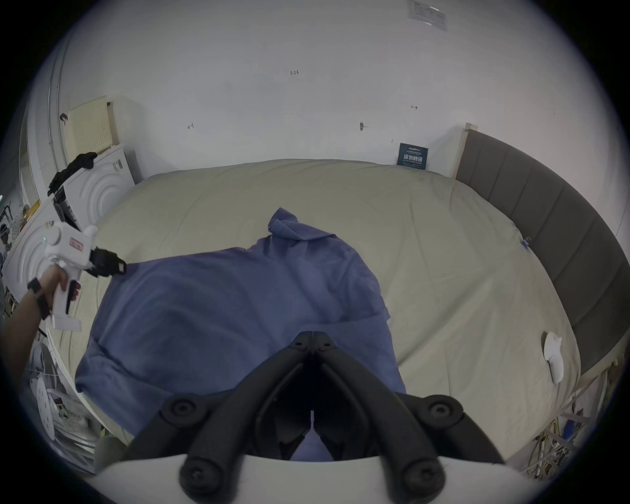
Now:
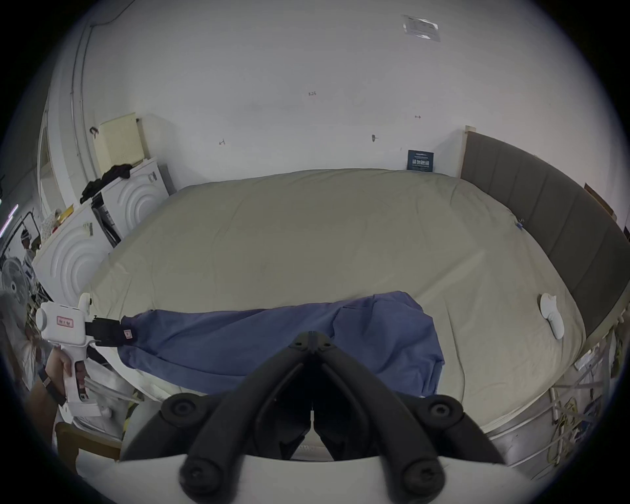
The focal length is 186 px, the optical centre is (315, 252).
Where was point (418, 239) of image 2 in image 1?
[414, 260]
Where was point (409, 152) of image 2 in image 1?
[402, 145]
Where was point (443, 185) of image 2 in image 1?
[439, 186]
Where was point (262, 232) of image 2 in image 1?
[213, 241]
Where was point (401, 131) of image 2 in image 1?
[394, 121]
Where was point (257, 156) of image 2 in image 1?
[228, 142]
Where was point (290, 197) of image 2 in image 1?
[255, 192]
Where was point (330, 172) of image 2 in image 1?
[308, 162]
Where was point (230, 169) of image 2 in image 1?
[199, 157]
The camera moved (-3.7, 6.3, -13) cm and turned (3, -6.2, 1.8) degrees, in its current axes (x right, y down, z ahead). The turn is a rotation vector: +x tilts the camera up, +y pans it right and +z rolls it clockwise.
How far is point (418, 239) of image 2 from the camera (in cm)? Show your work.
In image 1: (414, 260)
Lens distortion: too large to triangulate
Depth ≈ 45.4 cm
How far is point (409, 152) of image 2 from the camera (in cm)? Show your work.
In image 1: (402, 145)
Lens distortion: too large to triangulate
Depth ≈ 94.2 cm
